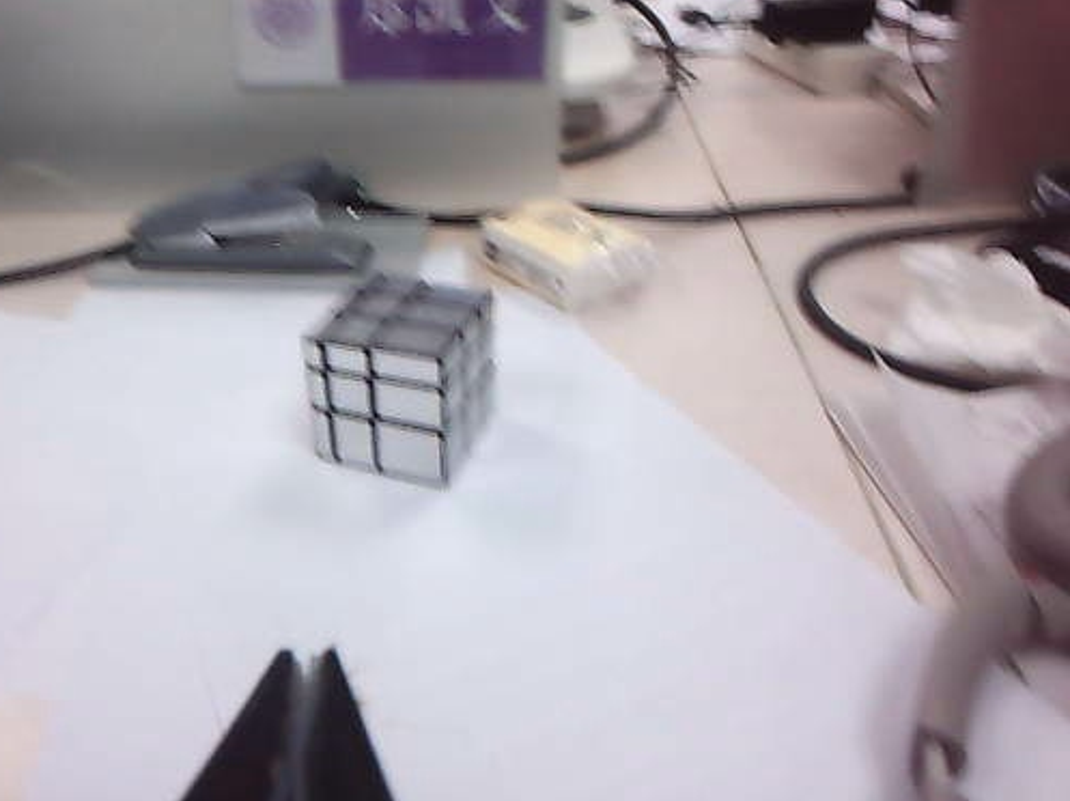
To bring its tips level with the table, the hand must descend seven inches.
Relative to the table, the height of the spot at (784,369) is zero inches.
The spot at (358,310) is two inches above the table.
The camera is ten inches above the table.
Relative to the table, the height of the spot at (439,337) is two inches.
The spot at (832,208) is zero inches above the table.
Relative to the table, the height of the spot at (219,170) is one inch.
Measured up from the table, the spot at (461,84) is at three inches.
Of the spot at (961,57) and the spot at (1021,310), the spot at (961,57) is higher.
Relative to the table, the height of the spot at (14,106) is three inches.
